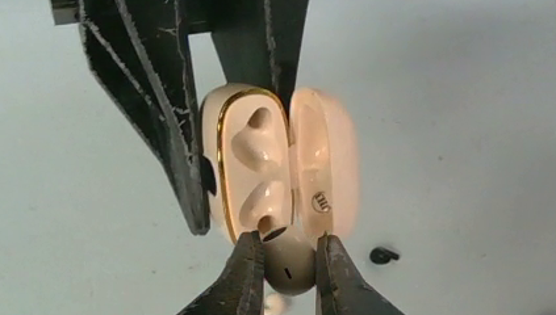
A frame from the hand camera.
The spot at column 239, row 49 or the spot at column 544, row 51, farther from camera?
The spot at column 544, row 51
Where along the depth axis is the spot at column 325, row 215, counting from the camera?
16.6 cm
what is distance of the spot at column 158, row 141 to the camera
20.1 cm
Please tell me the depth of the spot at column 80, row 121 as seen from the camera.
42.9 cm
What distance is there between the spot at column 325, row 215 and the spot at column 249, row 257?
4.9 cm
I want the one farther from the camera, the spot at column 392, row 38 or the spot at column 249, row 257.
The spot at column 392, row 38
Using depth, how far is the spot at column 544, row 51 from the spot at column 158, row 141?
57.7 cm
